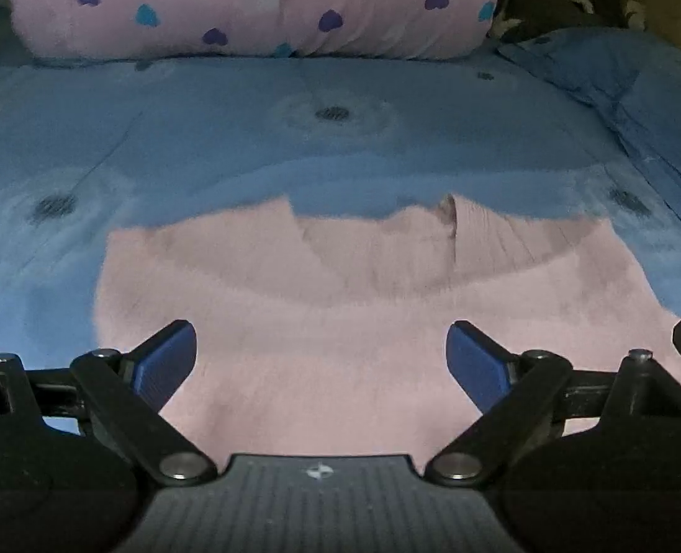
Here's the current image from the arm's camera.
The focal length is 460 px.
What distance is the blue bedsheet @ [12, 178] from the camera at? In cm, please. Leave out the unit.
39.5
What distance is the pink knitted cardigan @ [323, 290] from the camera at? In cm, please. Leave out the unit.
31.7
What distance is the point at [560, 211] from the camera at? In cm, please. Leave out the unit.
41.8
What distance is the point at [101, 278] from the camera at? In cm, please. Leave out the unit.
28.6
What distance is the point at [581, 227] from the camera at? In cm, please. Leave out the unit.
37.1
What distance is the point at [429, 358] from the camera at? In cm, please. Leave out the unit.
26.3
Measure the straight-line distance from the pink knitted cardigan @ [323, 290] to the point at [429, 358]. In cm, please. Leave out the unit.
9.2
